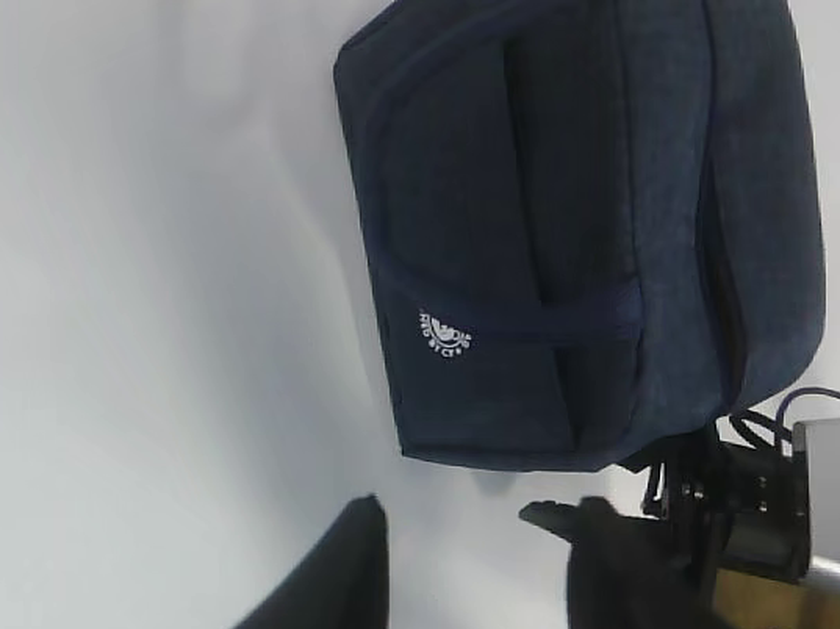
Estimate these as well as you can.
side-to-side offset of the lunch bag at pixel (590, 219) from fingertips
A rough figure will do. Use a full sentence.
For the fingers to line up with the lunch bag at pixel (590, 219), the hand should shift 4 cm to the right.
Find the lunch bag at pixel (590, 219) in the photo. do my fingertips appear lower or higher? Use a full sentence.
In the photo, the fingertips appear lower than the lunch bag at pixel (590, 219).
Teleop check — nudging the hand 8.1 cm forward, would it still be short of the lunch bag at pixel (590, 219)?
Yes.
